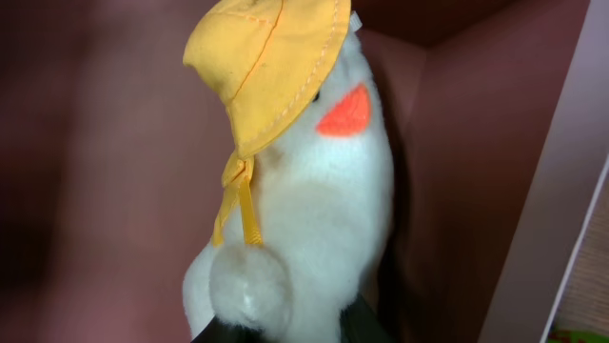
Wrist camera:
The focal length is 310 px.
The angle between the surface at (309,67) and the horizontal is 15 deg.
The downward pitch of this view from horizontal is 81 deg.
